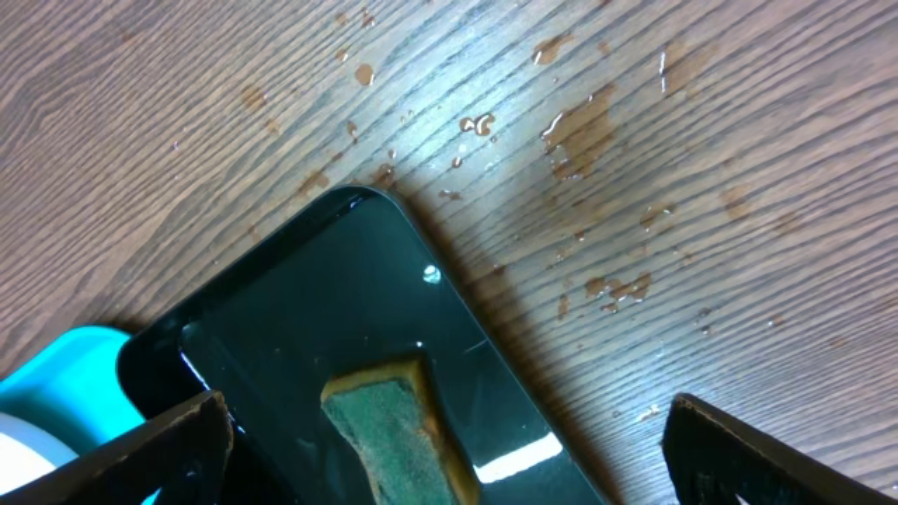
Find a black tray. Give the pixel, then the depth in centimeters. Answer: <352, 289>, 24.8 cm
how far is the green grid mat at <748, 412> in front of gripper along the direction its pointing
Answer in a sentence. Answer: I can't spot any green grid mat.
